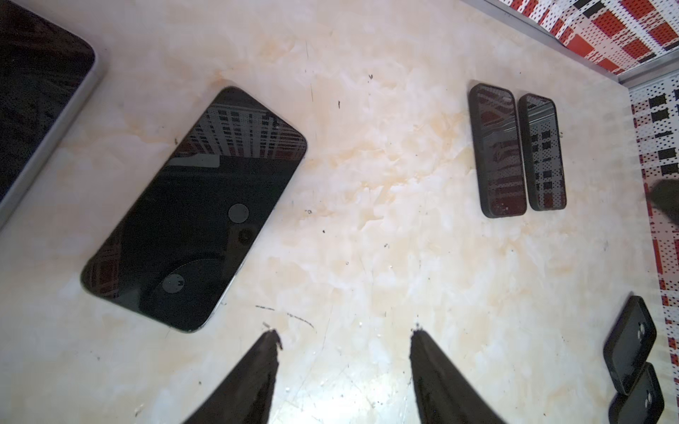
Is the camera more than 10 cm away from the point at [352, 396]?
yes

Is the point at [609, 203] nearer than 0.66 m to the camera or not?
yes

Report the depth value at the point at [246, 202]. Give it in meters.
0.17

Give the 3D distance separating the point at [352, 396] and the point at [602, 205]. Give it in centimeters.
50

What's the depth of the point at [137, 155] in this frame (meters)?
0.15

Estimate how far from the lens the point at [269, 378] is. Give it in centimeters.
9

